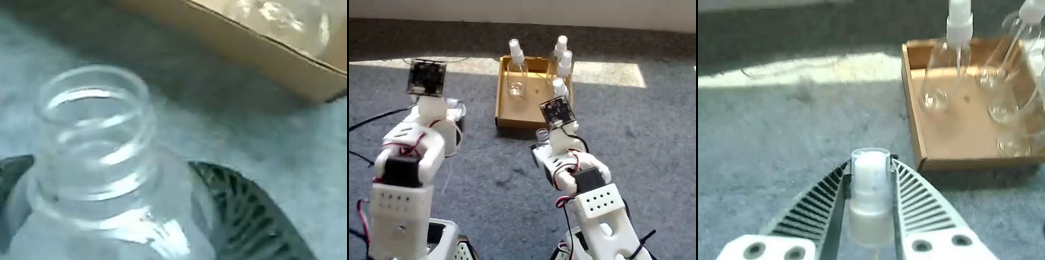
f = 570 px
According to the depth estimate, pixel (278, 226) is 0.10 metres from the camera.
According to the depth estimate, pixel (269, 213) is 0.11 metres from the camera.
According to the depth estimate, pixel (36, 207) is 0.11 metres from the camera.
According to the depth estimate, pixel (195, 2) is 0.18 metres from the camera.
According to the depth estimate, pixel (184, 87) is 0.21 metres from the camera.
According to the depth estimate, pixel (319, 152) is 0.21 metres from the camera.
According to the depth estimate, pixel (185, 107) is 0.21 metres from the camera.
